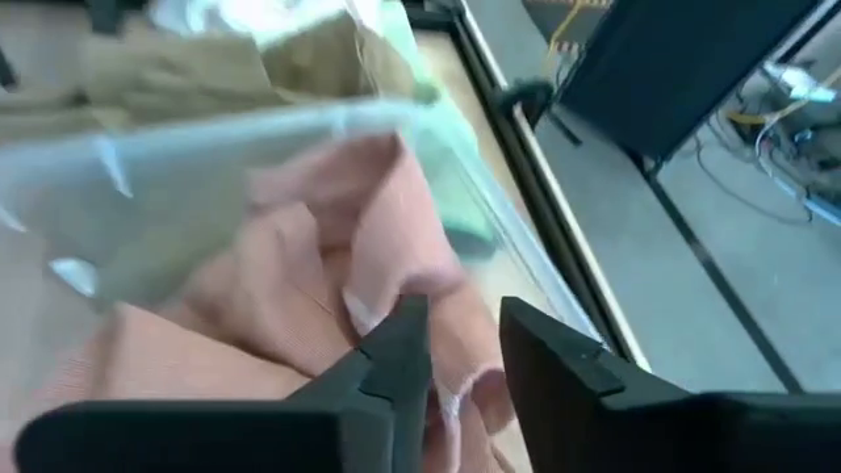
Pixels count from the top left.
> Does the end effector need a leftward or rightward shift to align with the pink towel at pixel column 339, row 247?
Left
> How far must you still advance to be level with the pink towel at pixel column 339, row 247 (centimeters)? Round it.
8 cm
